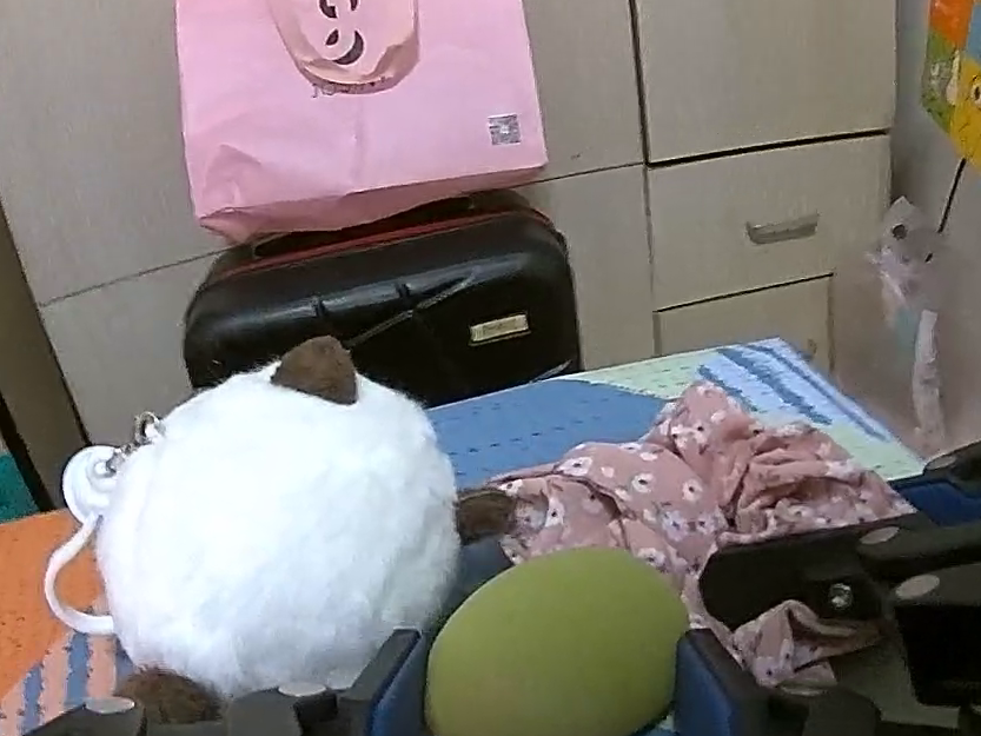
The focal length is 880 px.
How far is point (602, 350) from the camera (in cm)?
106.6
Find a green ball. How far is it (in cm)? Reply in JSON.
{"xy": [550, 665], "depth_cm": 14.8}
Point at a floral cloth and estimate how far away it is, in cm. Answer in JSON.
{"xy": [708, 479], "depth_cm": 18.8}
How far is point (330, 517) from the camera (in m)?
0.153
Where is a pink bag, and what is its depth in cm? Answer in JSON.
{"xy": [360, 71], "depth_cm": 70.5}
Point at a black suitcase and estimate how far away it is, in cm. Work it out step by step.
Position in the image: (452, 299)
Edges: (183, 357), (572, 275)
Span in the image = sqrt((572 - 183)^2 + (357 - 275)^2) = 398 px
Physical span: about 34.6 cm
Depth = focal length * physical span / span in the image = 880 * 34.6 / 398 = 76.5 cm
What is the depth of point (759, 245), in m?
1.047
